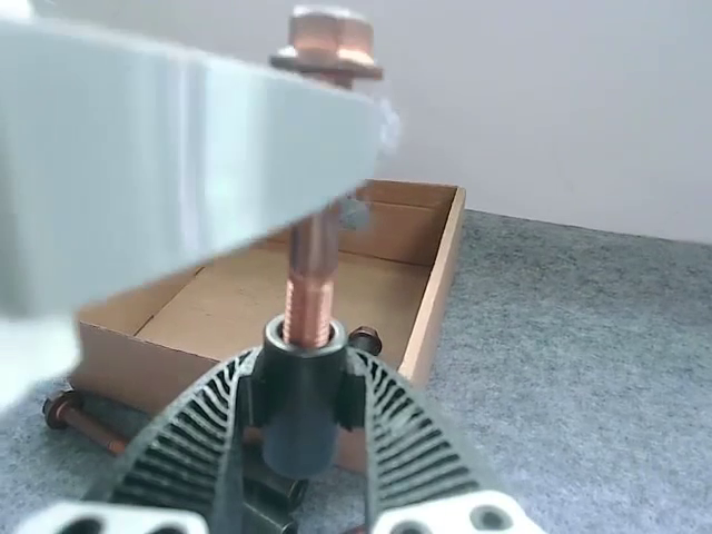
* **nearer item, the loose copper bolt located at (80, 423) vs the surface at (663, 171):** loose copper bolt located at (80, 423)
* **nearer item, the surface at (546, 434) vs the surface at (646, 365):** surface at (546, 434)
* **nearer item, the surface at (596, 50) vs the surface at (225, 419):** surface at (225, 419)
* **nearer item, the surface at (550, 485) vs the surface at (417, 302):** surface at (550, 485)
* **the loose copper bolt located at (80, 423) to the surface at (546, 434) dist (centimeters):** 23
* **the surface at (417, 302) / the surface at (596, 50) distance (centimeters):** 22
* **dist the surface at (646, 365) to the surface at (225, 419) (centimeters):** 28
